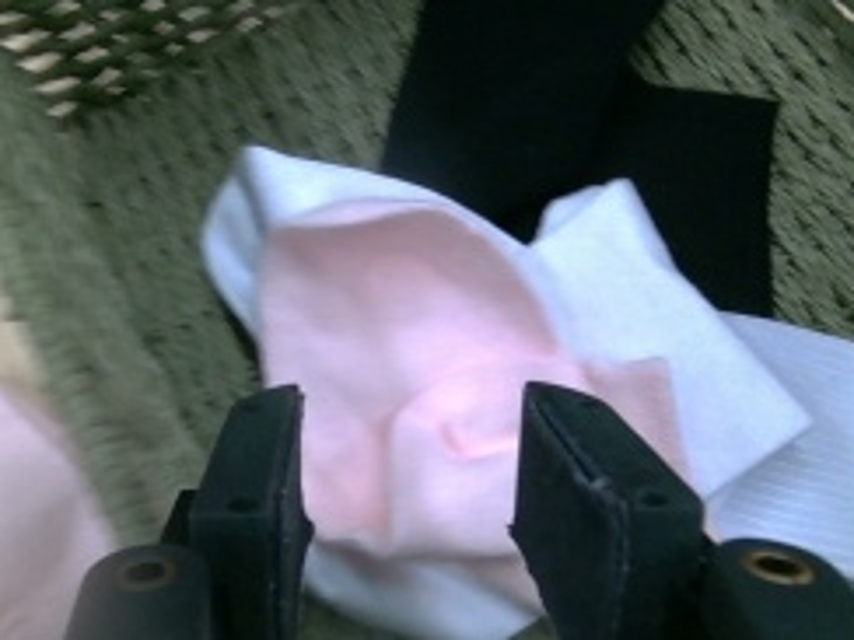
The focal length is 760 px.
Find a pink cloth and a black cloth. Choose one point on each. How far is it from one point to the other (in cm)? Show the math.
Pink cloth: at (404, 330), depth ≈ 20.6 cm
Black cloth: at (530, 120), depth ≈ 22.7 cm
Difference across the image ≈ 7.6 cm
Depth difference = 22.7 − 20.6 = 2.1 cm
Straight-line distance = √(difference across the image² + depth difference²) = √(7.6² + 2.1²) = 7.9 cm
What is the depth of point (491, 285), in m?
0.198
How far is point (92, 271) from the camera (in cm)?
19.6
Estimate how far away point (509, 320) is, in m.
0.200
